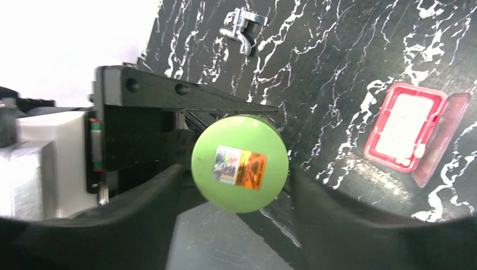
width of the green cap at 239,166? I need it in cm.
5.0 cm
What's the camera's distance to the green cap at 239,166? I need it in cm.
12.2 cm
